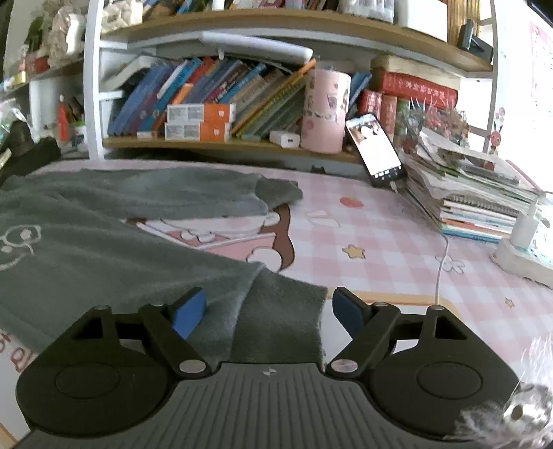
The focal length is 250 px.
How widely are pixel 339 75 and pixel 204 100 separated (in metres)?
0.302

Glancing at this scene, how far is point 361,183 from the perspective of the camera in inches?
18.17

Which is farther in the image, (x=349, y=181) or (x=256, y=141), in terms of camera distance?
(x=256, y=141)

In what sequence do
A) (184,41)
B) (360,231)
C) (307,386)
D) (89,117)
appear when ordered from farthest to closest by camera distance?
(184,41) > (89,117) > (360,231) > (307,386)

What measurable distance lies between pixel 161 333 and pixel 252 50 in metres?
0.500

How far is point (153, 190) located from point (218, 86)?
319mm

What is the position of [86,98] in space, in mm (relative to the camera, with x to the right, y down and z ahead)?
(-441, -321, 456)

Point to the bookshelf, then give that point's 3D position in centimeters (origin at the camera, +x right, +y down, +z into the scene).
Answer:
(242, 145), at (-5.0, -17.0, 50.3)

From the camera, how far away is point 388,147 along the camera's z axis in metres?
0.453

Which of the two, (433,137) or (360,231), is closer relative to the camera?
(360,231)

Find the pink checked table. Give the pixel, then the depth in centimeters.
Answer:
(397, 249), 26.8 centimeters

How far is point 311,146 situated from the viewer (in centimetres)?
47.6

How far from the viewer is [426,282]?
0.217 m

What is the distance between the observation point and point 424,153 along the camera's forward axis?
35.8 centimetres

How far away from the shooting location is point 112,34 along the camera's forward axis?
1.285 ft

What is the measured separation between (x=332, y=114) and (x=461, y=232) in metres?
0.304

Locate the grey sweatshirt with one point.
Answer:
(104, 256)

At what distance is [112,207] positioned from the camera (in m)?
0.283

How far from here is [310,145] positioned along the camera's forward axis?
47.8cm

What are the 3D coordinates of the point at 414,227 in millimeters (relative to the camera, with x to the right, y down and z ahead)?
(204, -3, 319)
